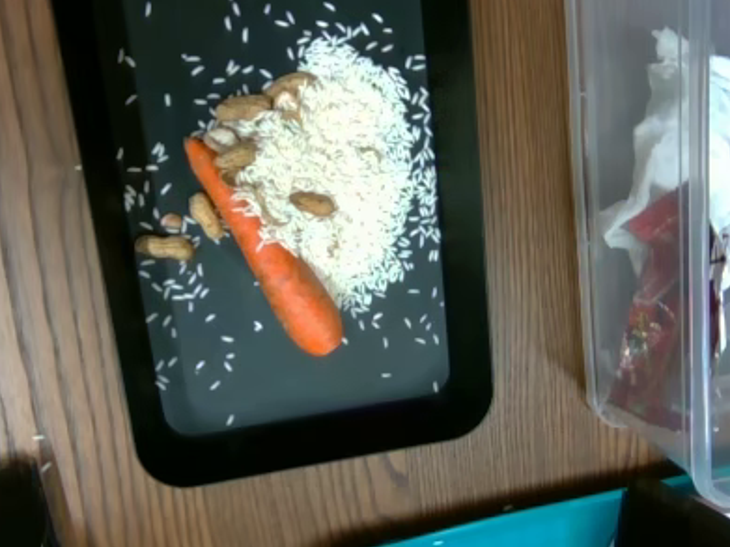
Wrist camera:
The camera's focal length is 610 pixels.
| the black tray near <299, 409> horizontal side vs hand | Left. |
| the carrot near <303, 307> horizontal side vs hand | Left. |
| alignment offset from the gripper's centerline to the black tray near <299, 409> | Left by 1.9 centimeters, down by 14.3 centimeters. |
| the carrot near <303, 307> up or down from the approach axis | Down. |
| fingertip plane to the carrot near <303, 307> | 20.5 centimeters. |
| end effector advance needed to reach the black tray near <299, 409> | 21.0 centimeters. |
